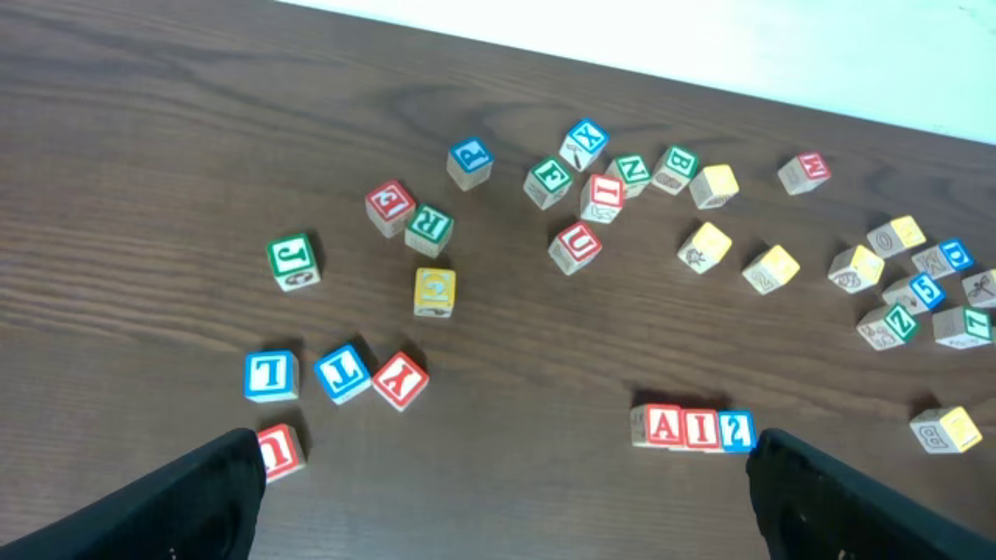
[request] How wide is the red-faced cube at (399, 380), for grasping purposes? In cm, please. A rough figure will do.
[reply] That'd be about 3 cm.
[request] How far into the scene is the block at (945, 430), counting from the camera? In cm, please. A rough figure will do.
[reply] About 43 cm.
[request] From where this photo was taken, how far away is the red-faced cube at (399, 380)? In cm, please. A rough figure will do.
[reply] Roughly 36 cm from the viewpoint.
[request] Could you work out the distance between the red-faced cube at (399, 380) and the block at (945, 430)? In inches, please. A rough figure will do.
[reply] Roughly 18 in in a straight line.
